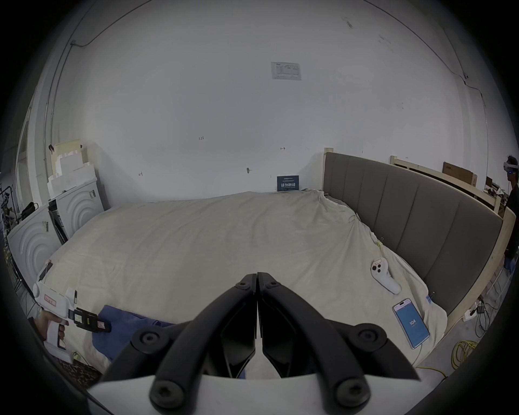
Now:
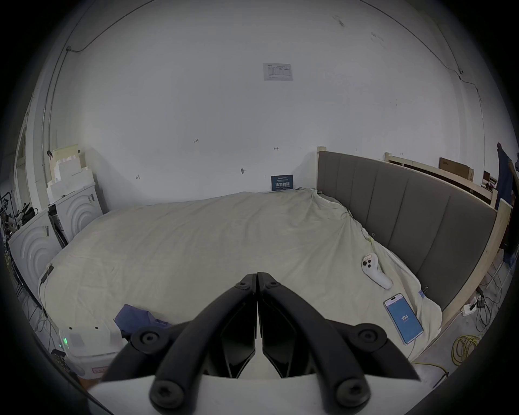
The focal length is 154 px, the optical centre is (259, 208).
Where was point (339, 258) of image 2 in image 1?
[349, 262]
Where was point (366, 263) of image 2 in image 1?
[375, 268]
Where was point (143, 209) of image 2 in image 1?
[146, 206]
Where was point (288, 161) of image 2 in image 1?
[295, 161]
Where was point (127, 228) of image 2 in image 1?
[129, 225]
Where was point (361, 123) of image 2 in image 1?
[367, 126]
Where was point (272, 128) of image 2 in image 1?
[280, 127]
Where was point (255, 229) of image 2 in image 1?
[262, 230]
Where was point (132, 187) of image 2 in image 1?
[135, 183]
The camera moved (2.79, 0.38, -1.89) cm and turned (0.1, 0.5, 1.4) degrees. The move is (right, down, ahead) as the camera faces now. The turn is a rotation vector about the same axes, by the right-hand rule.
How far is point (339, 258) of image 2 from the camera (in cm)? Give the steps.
Same point in image 1: (349, 262)
Lens distortion: too large to triangulate
Depth: about 45.1 cm
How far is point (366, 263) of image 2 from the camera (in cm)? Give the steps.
Same point in image 1: (375, 268)
Lens distortion: too large to triangulate
Depth: about 38.5 cm
